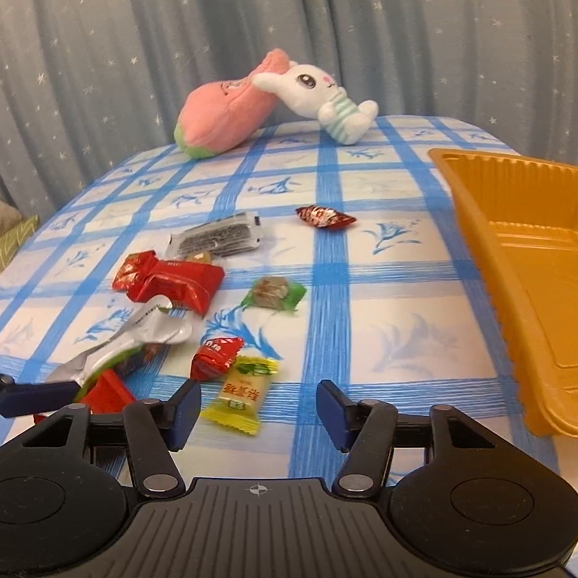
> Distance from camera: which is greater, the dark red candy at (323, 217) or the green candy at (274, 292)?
dark red candy
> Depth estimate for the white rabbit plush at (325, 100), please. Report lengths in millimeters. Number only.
412
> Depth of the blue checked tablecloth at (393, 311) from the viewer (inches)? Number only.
8.0
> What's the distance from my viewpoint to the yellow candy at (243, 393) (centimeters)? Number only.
17.0
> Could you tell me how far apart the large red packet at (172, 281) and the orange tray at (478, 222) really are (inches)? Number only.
7.9
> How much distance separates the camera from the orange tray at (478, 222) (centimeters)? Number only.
15.3
